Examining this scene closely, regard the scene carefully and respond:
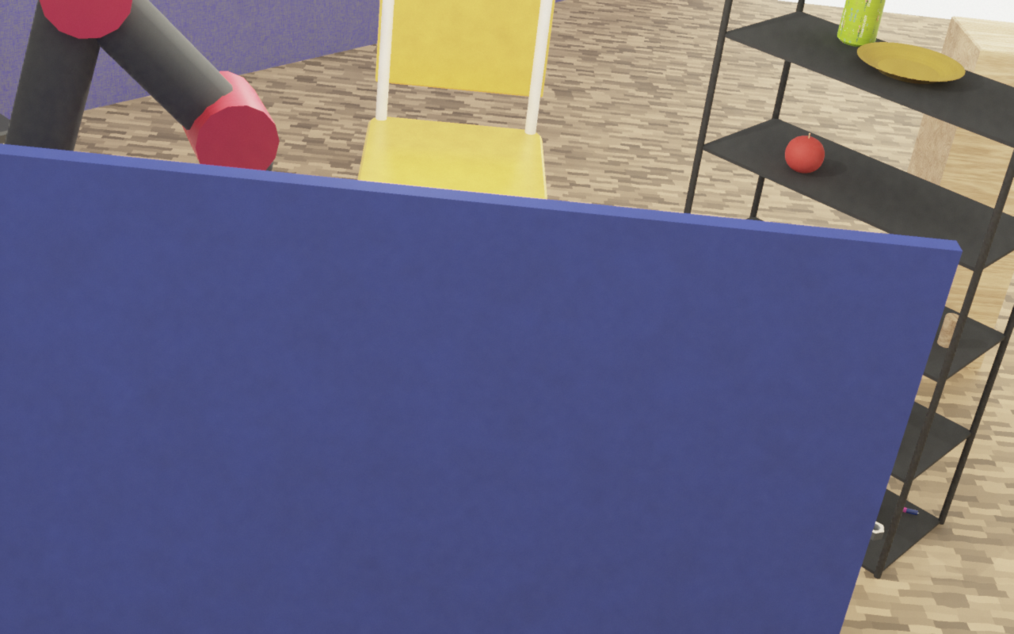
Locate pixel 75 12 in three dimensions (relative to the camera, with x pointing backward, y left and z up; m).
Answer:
(-1.509, 0.488, 0.344)

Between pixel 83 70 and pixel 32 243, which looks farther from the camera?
pixel 83 70

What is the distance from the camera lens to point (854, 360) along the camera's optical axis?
125.6cm

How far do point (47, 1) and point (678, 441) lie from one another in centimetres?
85.0

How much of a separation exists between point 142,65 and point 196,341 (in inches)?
18.66

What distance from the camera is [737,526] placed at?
53.62 inches

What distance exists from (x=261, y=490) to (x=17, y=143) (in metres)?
0.566

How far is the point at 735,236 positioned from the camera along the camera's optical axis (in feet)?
3.905

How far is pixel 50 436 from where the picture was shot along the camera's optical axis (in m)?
1.313

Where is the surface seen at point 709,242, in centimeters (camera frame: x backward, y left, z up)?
(-119.4, -18.1, 6.7)

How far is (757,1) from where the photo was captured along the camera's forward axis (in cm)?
614.7

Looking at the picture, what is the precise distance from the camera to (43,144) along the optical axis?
5.218 ft

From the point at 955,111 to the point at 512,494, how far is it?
55.85 inches

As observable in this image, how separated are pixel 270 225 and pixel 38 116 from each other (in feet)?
1.764

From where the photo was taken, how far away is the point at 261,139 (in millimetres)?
1639

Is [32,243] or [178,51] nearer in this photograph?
[32,243]

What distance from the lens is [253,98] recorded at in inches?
64.88

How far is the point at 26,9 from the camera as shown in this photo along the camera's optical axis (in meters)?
4.033

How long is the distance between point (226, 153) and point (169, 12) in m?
2.989

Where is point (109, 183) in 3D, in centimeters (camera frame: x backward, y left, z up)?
(-117.0, 34.8, 11.7)
